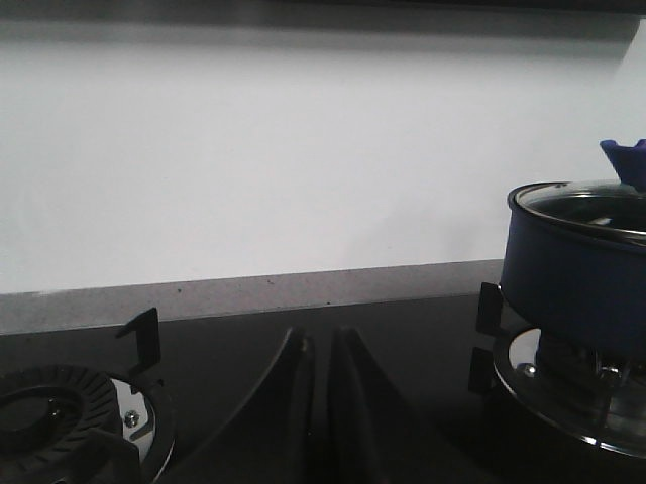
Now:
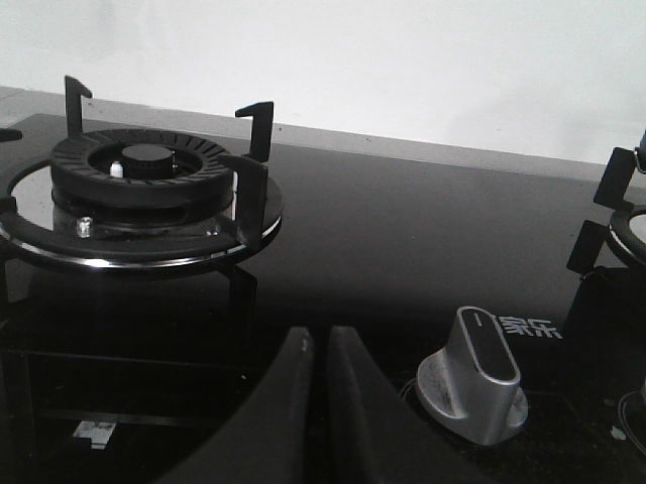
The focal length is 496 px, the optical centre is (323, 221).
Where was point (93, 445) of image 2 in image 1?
out of view
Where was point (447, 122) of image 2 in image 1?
[342, 249]
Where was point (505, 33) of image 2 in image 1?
[375, 167]
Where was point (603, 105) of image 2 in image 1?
[475, 211]
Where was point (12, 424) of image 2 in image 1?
out of view
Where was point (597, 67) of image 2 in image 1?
[462, 181]
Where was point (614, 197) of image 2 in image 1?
[492, 326]
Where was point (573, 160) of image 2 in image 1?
[462, 262]
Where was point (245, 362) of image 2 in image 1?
out of view
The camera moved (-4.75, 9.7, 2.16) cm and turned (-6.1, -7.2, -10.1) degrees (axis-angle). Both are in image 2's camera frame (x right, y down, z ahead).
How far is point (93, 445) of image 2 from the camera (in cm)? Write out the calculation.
Match in image 1: out of view, so can't triangulate
Depth ≈ 16.6 cm
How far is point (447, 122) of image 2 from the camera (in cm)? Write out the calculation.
Match in image 1: (342, 249)
Lens distortion: small
Without the rotation = (342, 249) rotated by (6.1, 7.2, 10.1) degrees = (404, 205)
Shift in y = 205 − 122 = 83 px
Pixels from centre = 205 − 221 = -16 px
Depth = (focal length × move down − pixels from centre × move ahead) / shift = (496 × 9.7 − (-16) × 2.16) / 83 = (4811.2 − (-34.56)) / 83 = 4845.76 / 83 = 58.4 cm
